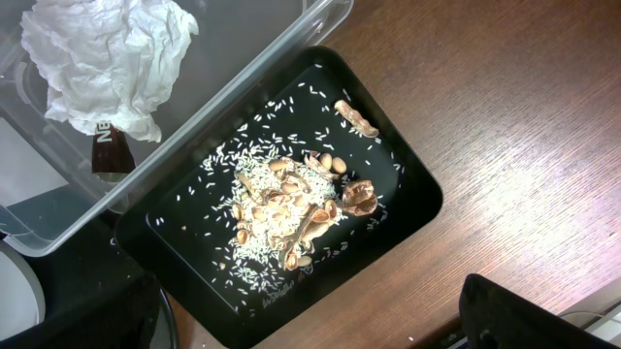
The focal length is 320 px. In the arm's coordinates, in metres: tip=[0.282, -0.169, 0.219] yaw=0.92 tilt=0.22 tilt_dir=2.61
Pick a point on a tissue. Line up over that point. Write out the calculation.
Tissue: at (104, 45)
Going straight down, the gripper lands at: (315, 161)
Error right in the image ~ -0.161 m
Error up in the image ~ 0.100 m
Image right, in the arm's axes = (cos(yaw), sin(yaw)) = (cos(0.92), sin(0.92)) = (0.606, 0.796)
Image up, in the arm's axes = (-sin(yaw), cos(yaw)) = (-0.796, 0.606)
Move = error right * image right + error up * image up = -0.161 * (0.606, 0.796) + 0.100 * (-0.796, 0.606) = (-0.177, -0.068) m
Target = tip + move = (0.282, -0.169) + (-0.177, -0.068) = (0.105, -0.237) m
Distance to move = sqrt((-0.177)**2 + (-0.068)**2) = 0.190 m
Already lined up (within 0.02 m)? 0.190 >= 0.02, so no
